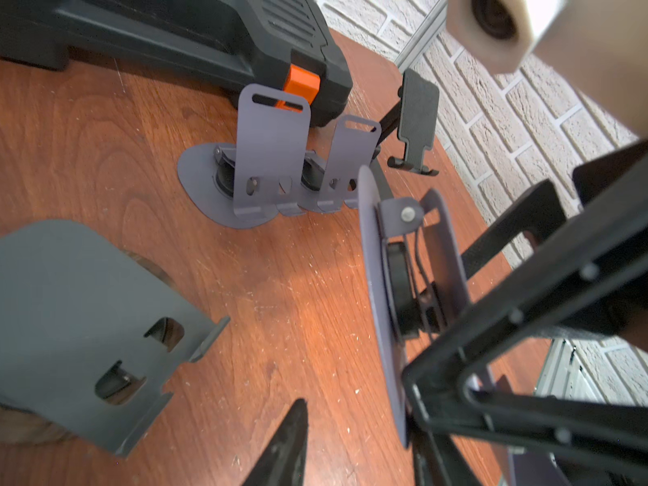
left/right + up/down from the gripper axis to the grey stand at (71, 304)
Answer:
Left 13.7 cm; up 0.9 cm.
How far forward, along the gripper's axis, is the grey stand at (71, 304) from the tips of the jaws?
Answer:
Around 4.2 cm.
